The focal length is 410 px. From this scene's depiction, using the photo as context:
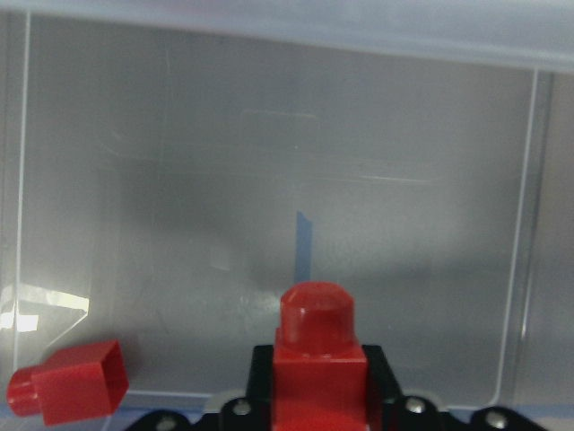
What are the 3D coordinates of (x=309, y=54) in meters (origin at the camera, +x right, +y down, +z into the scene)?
(0.011, -0.097, 0.250)

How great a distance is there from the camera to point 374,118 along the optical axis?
25.6cm

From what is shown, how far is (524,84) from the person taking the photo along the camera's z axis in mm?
263

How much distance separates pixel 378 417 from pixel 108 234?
189 mm

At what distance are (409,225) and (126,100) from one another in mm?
188

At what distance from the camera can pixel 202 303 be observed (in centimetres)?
25.5

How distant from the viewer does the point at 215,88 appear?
246mm

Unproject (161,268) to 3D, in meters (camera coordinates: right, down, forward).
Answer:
(-0.078, 0.032, 0.251)

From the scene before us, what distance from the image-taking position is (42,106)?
23.9 cm

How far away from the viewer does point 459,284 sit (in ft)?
0.884

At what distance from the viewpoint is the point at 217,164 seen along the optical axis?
0.819 ft

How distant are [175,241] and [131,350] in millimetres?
72

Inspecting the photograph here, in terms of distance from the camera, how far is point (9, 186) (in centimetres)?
24.0

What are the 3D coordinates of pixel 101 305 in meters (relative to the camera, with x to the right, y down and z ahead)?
(-0.114, 0.055, 0.250)

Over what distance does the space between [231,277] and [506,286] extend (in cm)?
17.9

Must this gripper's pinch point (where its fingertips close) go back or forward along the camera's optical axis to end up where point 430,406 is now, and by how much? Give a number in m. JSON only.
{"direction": "back", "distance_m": 0.047}

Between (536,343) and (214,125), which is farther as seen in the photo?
(536,343)

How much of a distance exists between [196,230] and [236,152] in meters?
0.053

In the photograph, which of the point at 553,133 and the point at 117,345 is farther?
the point at 553,133

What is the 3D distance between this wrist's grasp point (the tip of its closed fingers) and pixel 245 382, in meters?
0.119

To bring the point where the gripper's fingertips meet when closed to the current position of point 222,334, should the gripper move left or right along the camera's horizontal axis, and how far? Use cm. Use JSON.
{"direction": "left", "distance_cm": 5.4}

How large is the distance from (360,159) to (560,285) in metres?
0.161

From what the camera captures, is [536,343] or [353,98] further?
[536,343]

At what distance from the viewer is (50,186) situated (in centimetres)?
24.3

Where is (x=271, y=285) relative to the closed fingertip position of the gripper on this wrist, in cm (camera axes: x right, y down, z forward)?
(-2.4, -1.5, 9.7)
